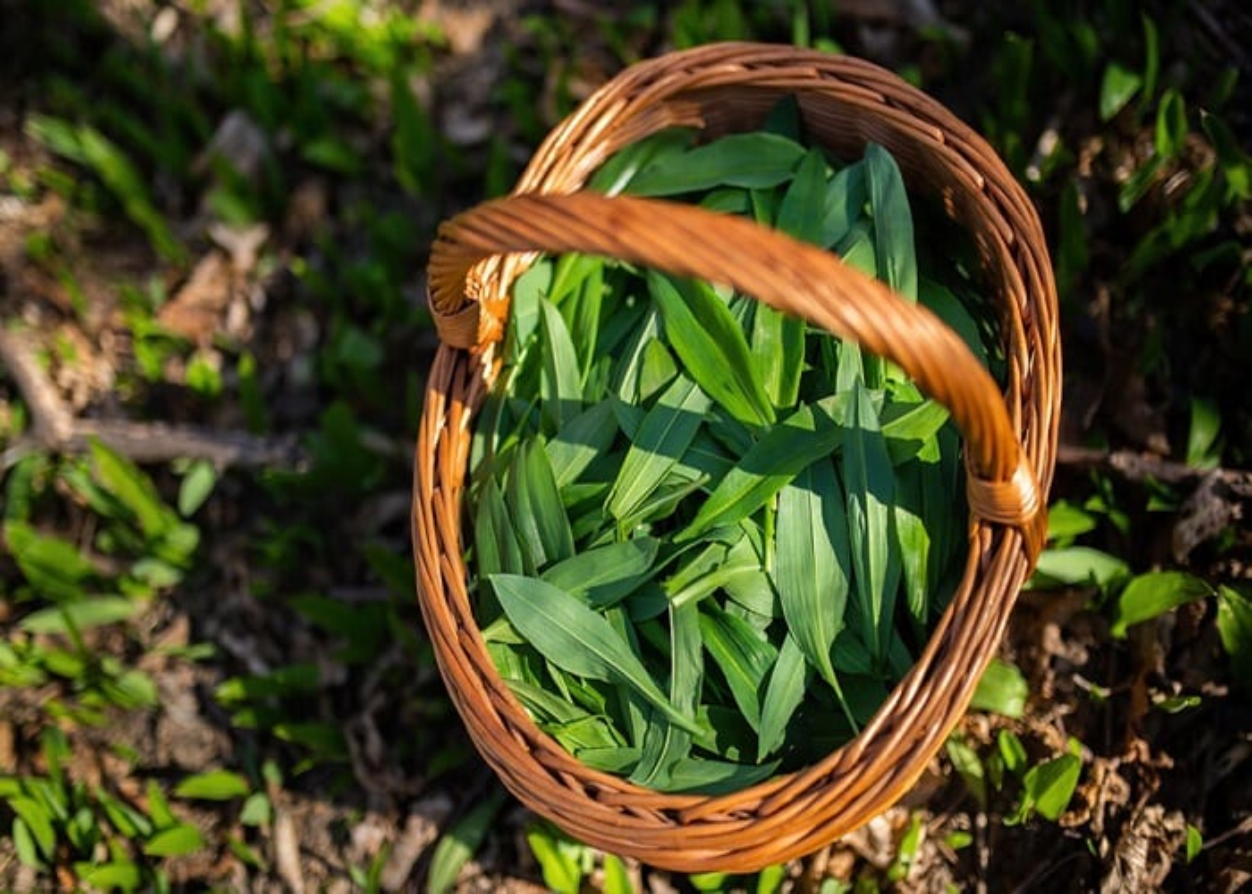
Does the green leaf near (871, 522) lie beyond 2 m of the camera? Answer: Nope
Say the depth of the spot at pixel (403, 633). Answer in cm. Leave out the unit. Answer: 100.9
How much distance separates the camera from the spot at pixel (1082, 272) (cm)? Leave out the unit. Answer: 100.9
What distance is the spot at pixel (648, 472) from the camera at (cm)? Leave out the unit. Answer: 86.7
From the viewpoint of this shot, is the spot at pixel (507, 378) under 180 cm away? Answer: Yep
